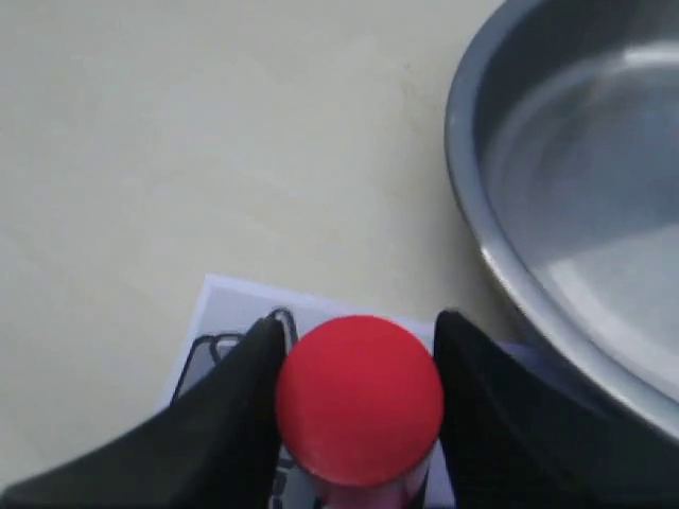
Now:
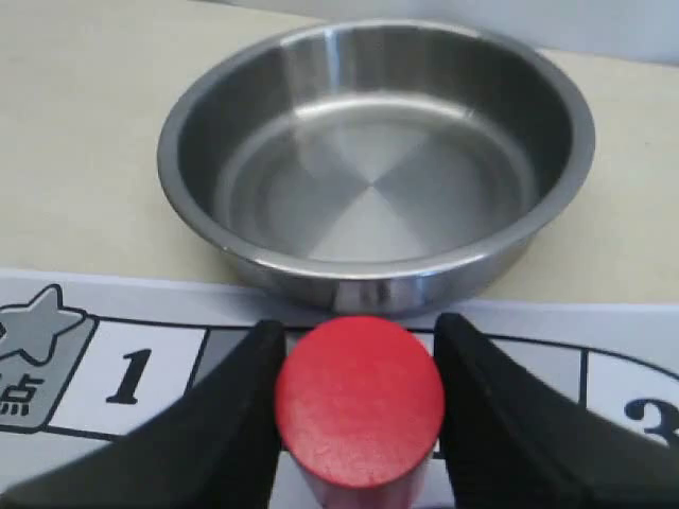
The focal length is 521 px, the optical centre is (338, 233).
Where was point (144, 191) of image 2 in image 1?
[377, 169]
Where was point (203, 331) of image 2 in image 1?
hidden
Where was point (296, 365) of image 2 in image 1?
moved
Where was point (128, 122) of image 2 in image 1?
[335, 54]
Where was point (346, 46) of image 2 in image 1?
out of view
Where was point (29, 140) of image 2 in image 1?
[211, 72]
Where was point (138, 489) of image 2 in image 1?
on the gripper
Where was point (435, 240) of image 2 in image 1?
out of view
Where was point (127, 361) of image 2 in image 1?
hidden
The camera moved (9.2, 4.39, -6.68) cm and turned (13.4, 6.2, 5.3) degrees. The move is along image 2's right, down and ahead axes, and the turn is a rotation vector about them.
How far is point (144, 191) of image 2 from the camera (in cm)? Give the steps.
Match in image 1: (377, 169)
Lens distortion: small
Without the rotation = (377, 169) rotated by (-13.4, -6.2, -5.3) degrees = (320, 291)
Disparity in x = 320 − 144 = 176 px
Pixels from centre = 320 − 338 = -18 px
Depth = (focal length × move right − pixels from centre × move ahead) / disparity = (521 × 9.2 − (-18) × (-6.68)) / 176 = (4793.2 − 120.24) / 176 = 4672.96 / 176 = 26.6 cm
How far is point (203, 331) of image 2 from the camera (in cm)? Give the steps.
Match in image 1: hidden, so can't triangulate
Depth ≈ 20.8 cm
